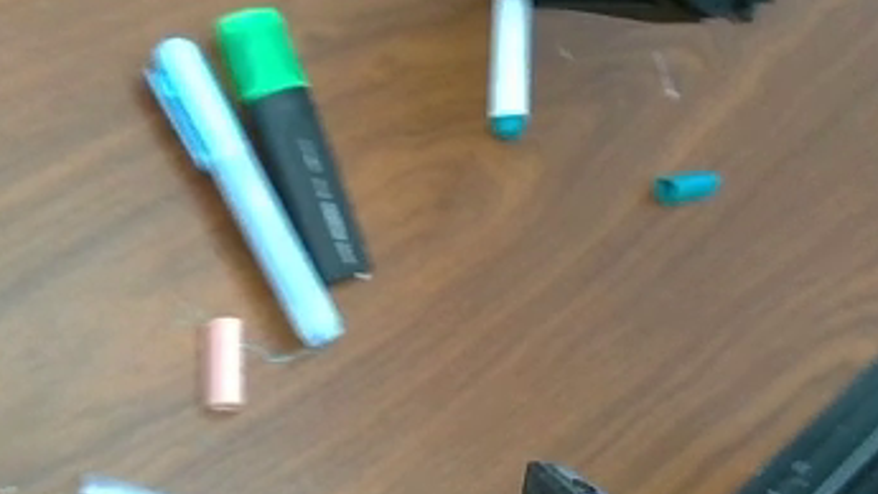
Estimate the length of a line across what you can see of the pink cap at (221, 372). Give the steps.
Actual size ≈ 3.3 cm
Edges: (221, 317), (221, 413)
Size in the image = 413 - 317 = 96 px
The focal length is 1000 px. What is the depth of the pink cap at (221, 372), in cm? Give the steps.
Distance from the camera = focal length × actual size / size in the image = 1000 × 3.3 / 96 = 34.4 cm
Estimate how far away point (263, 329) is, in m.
0.352
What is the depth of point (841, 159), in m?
0.525
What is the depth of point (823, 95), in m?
0.532
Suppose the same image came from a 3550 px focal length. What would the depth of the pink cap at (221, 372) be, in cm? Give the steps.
Distance from the camera = focal length × actual size / size in the image = 3550 × 3.3 / 96 = 122.0 cm
